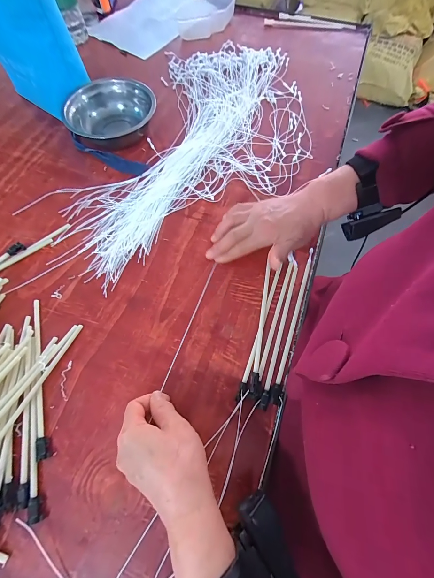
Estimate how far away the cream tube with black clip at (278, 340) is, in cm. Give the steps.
Edge pixels: (293, 259), (265, 408)
True size ≈ 20.3 cm
Size in the image = sqrt((293 - 265)^2 + (408 - 259)^2) = 152 px
Focal length ≈ 260 px
Depth = focal length * true size / size in the image = 260 * 20.3 / 152 = 34.7 cm
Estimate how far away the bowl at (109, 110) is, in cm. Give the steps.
Edge pixels: (63, 109), (155, 109)
True size ≈ 17.8 cm
Size in the image = 155 - 63 = 92 px
Depth = focal length * true size / size in the image = 260 * 17.8 / 92 = 50.3 cm
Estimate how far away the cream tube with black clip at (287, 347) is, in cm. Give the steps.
Edge pixels: (309, 251), (273, 404)
True size ≈ 21.3 cm
Size in the image = sqrt((309 - 273)^2 + (404 - 251)^2) = 157 px
Depth = focal length * true size / size in the image = 260 * 21.3 / 157 = 35.3 cm
